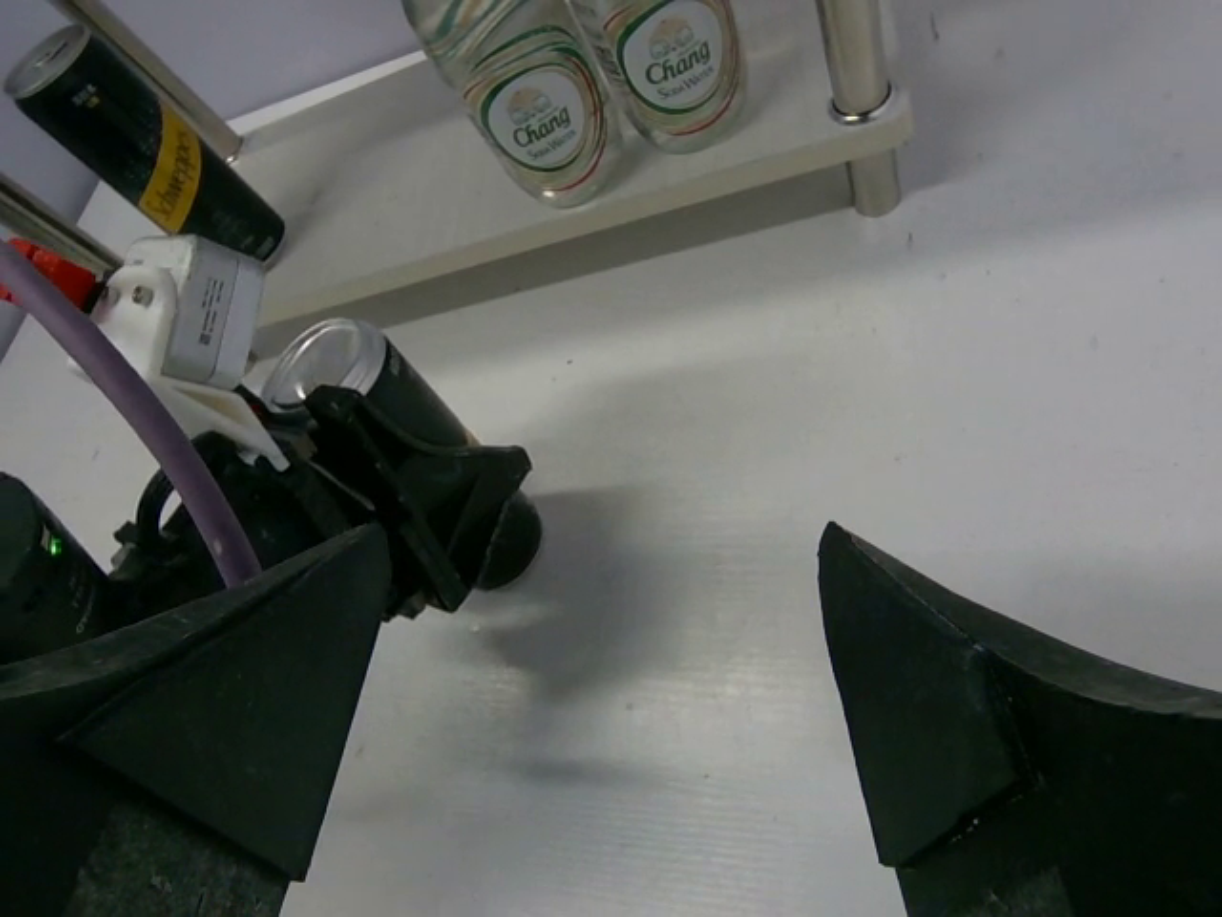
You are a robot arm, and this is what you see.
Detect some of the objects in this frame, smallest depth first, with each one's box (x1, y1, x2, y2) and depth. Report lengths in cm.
1. clear glass bottle: [403, 0, 621, 206]; 32.3 cm
2. clear glass bottle: [571, 0, 747, 153]; 33.1 cm
3. white shelf rack: [80, 0, 913, 325]; 48.0 cm

